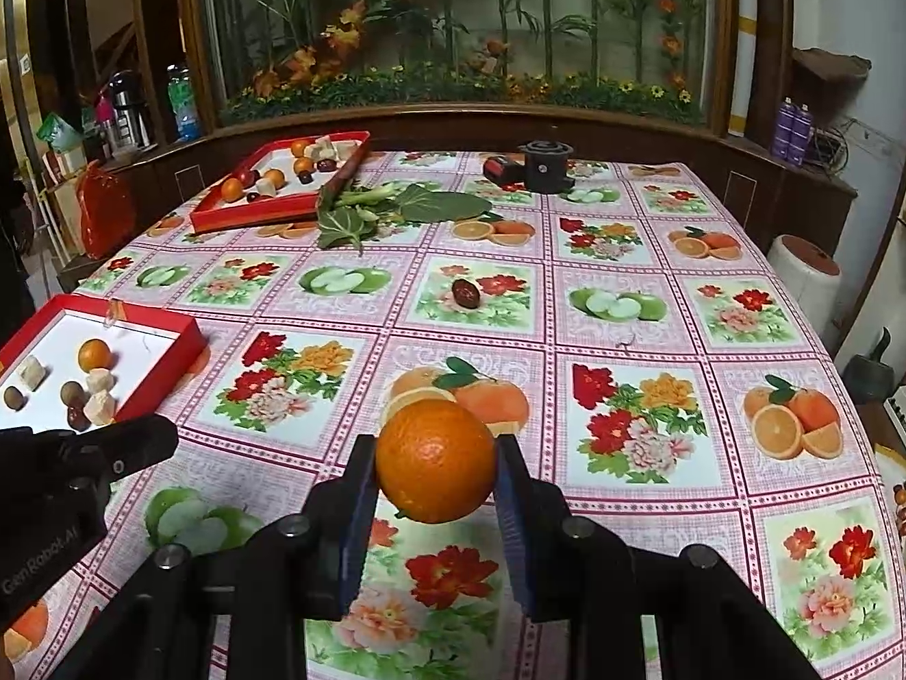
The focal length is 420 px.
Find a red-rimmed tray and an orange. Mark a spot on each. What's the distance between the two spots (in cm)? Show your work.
Red-rimmed tray: at (298, 200), depth ≈ 46.4 cm
Orange: at (435, 454), depth ≈ 10.0 cm
Difference across the image ≈ 25.2 cm
Depth difference = 46.4 - 10.0 = 36.4 cm
Straight-line distance = √(difference across the image² + depth difference²) = √(25.2² + 36.4²) = 44.3 cm
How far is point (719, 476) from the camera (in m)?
0.198
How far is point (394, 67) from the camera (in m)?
1.171
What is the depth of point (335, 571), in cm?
6.7
